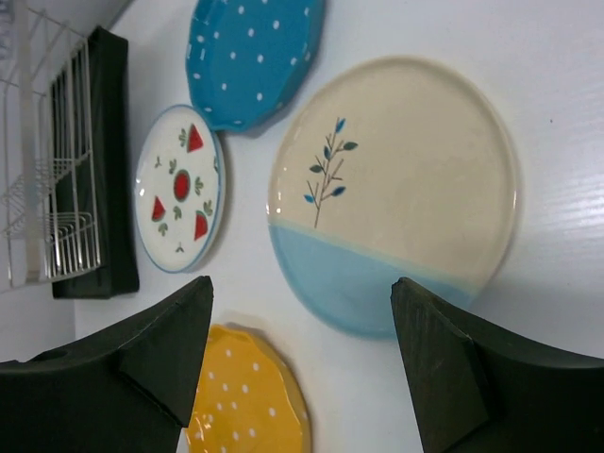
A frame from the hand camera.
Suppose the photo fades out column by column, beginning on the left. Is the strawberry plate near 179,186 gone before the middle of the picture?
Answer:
yes
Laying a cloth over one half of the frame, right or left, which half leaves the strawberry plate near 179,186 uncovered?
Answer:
right
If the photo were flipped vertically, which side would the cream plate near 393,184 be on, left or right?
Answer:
right
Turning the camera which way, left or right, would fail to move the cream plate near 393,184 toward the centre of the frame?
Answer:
left
